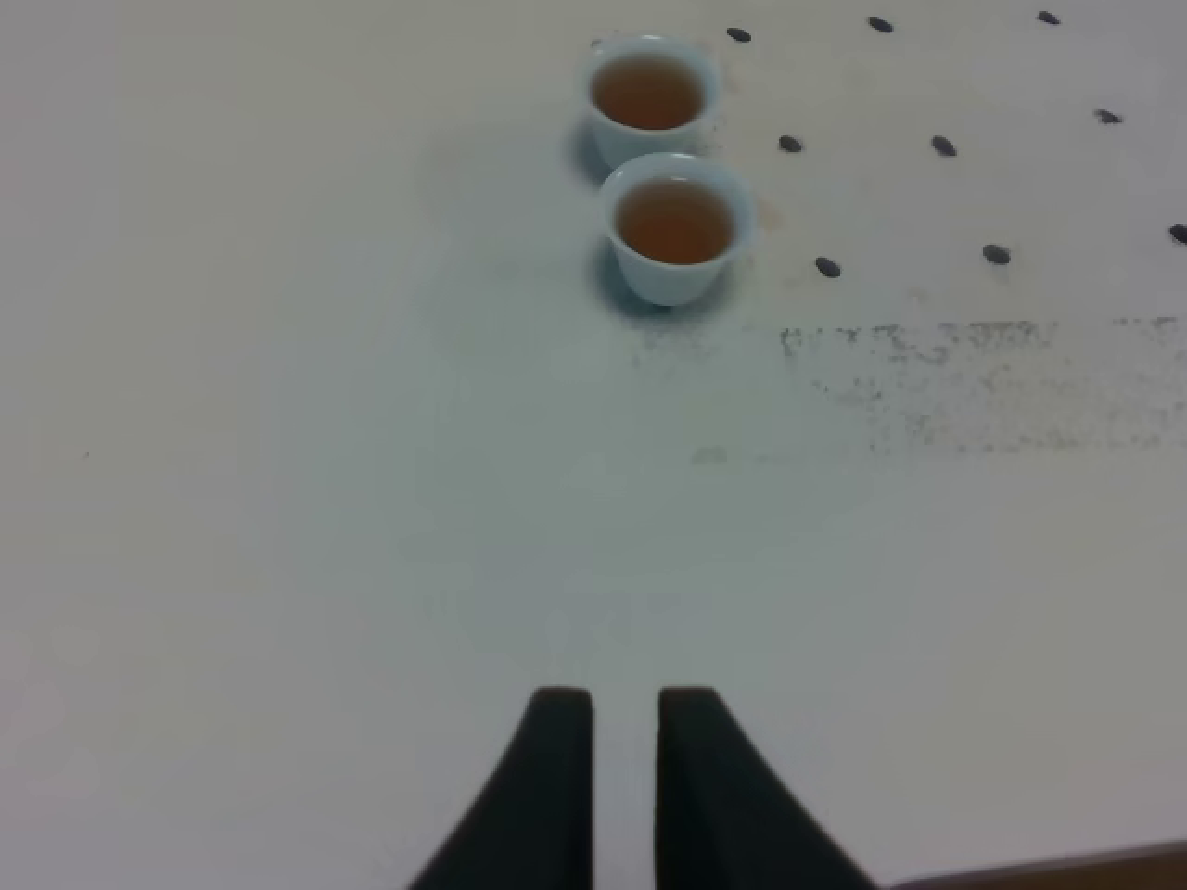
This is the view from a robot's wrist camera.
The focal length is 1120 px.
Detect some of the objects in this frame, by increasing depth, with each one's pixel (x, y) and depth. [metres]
- white tea cup: [661, 284], 0.409 m
- white tea cup: [616, 143], 0.448 m

